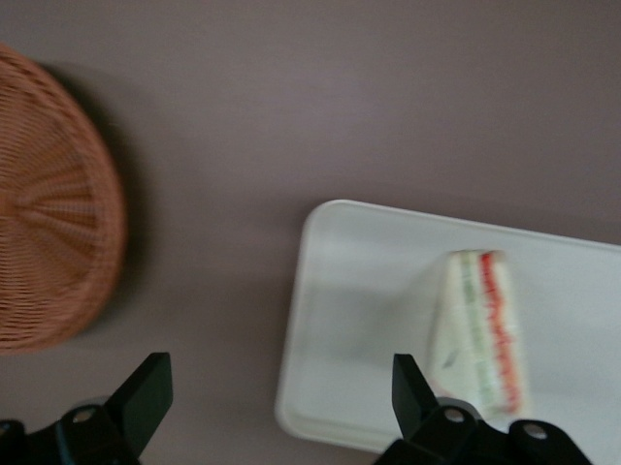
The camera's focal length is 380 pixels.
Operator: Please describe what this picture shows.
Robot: The picture shows a gripper above a surface that holds a round wicker item on the left and a pale tray on the right, with a layered, sandwich-like item resting on the tray.
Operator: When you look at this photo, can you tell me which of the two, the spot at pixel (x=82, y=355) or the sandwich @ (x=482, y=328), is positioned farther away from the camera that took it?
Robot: Comparing the spot at pixel (x=82, y=355) with the sandwich @ (x=482, y=328), the object at greater depth is the spot at pixel (x=82, y=355).
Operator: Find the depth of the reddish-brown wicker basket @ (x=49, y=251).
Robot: The reddish-brown wicker basket @ (x=49, y=251) has a depth from the camera of 38.1 centimeters.
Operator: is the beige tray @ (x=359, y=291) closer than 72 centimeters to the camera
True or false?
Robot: true
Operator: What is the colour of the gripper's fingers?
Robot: Black
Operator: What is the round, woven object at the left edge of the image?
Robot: A wicker basket
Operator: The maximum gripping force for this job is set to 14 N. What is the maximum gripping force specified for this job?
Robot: 14 N
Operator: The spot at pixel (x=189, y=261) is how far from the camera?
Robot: From the lens, the spot at pixel (x=189, y=261) is about 37.9 centimeters away.
